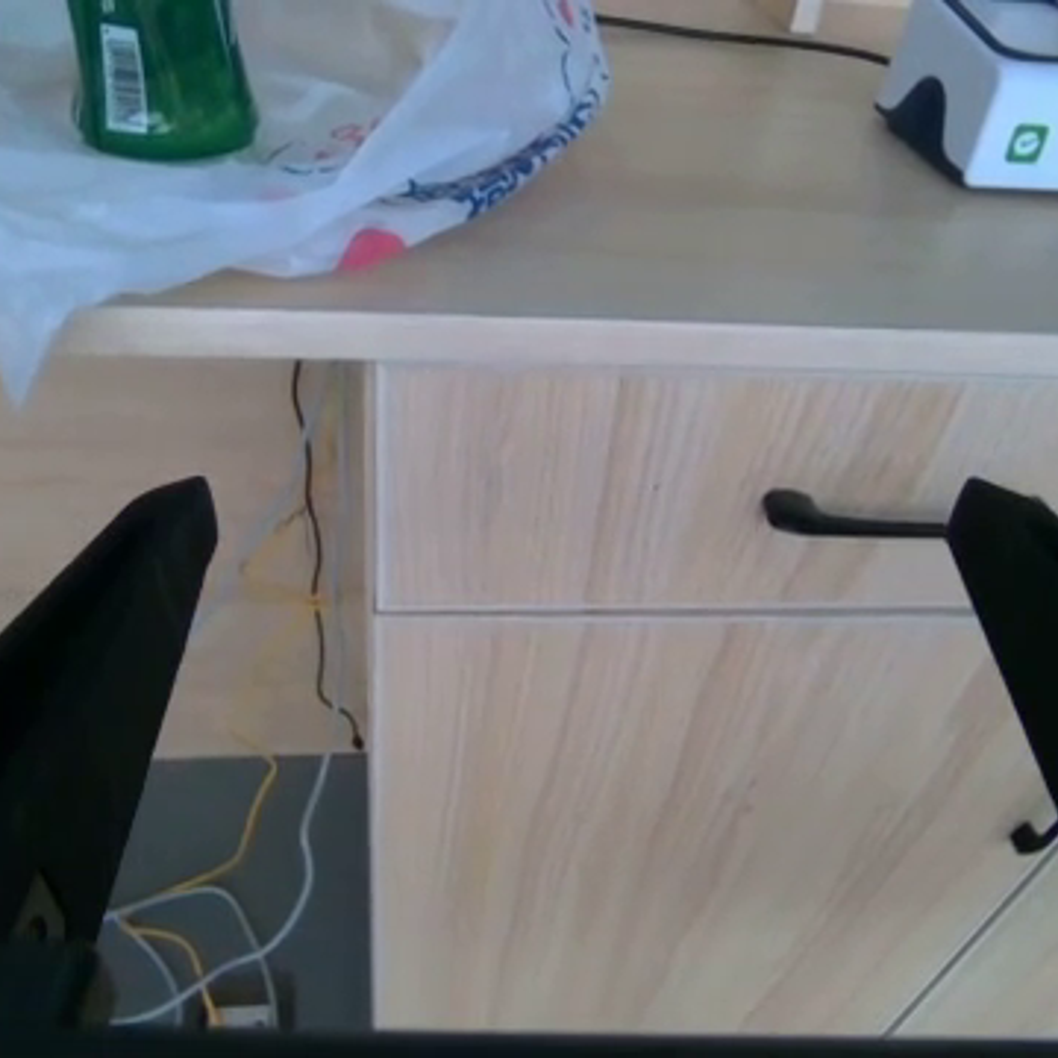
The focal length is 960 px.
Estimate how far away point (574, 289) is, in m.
0.340
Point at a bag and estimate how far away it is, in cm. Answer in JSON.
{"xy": [424, 98], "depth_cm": 32.5}
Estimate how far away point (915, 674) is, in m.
0.486
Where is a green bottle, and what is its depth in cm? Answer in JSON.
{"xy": [163, 92], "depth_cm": 33.8}
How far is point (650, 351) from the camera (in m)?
0.335
